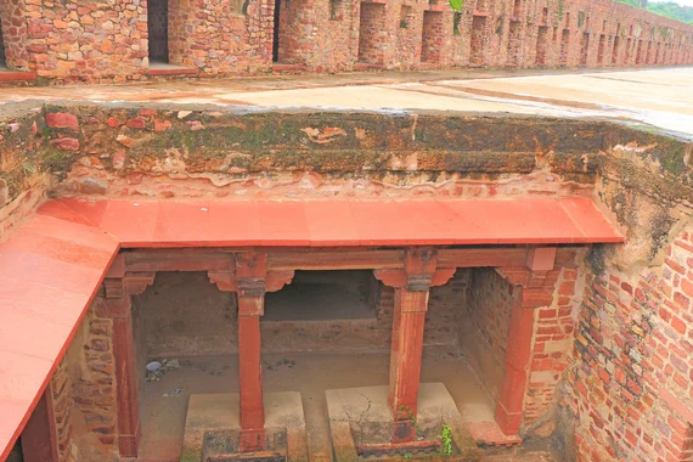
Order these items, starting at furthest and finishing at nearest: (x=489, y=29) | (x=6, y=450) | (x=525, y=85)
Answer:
1. (x=489, y=29)
2. (x=525, y=85)
3. (x=6, y=450)

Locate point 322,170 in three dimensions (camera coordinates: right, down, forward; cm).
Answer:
(-19, -47, 488)

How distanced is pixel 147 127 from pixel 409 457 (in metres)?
3.60

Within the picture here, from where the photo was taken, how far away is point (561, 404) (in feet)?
19.1

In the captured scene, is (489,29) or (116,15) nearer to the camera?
(116,15)

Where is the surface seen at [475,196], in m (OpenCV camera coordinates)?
(1.08, -0.29, 5.15)

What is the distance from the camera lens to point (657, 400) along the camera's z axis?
14.9 feet

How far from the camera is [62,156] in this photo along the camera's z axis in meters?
4.54

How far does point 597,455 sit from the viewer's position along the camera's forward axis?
5288 millimetres

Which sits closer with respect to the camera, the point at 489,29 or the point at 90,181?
the point at 90,181

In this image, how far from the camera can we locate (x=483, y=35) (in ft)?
48.9

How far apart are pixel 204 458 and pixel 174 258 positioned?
180 cm

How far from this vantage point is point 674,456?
4362mm

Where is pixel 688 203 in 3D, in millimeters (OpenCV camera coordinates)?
(2302, -184, 4159)

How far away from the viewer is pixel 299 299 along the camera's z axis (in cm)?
803

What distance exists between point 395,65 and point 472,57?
372 centimetres

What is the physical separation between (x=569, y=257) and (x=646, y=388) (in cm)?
125

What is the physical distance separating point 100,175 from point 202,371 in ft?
10.3

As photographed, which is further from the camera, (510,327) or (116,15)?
(116,15)

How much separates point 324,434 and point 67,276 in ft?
10.4

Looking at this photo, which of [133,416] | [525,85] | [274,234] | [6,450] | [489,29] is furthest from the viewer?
[489,29]

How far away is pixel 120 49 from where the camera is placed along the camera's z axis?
308 inches

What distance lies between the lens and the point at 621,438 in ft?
16.2
